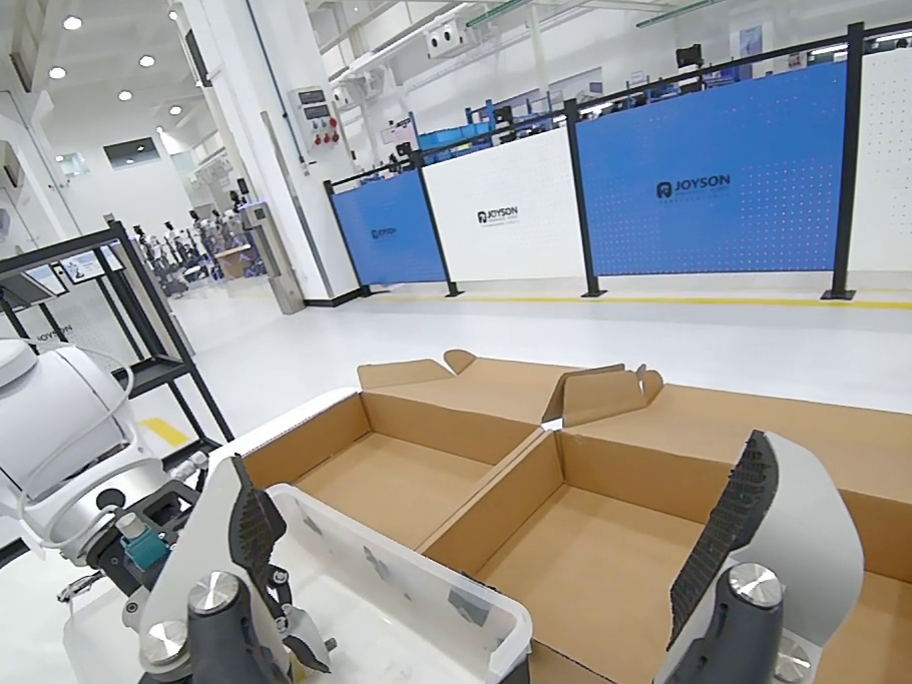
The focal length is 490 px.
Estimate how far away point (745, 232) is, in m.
2.588
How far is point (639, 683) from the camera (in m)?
0.317
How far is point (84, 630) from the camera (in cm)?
35.5
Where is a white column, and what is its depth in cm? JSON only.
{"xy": [261, 52], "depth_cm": 349.1}
